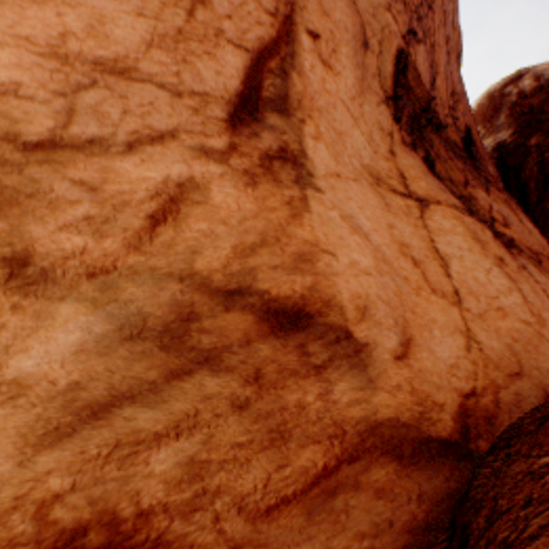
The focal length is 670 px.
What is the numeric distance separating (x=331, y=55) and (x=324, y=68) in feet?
0.84

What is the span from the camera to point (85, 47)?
6881 millimetres

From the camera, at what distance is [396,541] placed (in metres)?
6.56

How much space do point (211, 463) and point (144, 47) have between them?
426 cm

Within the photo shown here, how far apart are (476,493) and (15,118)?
5.78 m

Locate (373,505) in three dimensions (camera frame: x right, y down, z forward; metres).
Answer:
(0.97, 2.30, 6.47)

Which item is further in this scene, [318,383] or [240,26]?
[240,26]

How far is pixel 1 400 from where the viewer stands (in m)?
5.64

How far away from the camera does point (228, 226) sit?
6.77m

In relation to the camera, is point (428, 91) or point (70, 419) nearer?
point (70, 419)

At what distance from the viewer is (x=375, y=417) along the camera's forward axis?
6735mm

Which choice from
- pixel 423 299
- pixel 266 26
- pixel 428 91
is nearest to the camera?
pixel 423 299

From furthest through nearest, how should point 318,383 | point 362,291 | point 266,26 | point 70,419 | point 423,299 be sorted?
point 266,26 → point 423,299 → point 362,291 → point 318,383 → point 70,419

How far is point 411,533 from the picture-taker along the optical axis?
6.61m

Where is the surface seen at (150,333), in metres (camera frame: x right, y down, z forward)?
(-1.21, 0.59, 6.43)

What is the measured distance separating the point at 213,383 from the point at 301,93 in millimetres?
3874

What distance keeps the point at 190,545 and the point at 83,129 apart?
4.05 meters

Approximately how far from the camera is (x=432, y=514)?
671 cm

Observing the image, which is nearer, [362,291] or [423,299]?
[362,291]

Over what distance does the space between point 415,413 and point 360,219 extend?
7.39ft

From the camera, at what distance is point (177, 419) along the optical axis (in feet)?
19.0

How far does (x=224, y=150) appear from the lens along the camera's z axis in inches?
283

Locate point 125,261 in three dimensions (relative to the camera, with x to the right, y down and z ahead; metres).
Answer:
(-1.41, -0.09, 6.31)
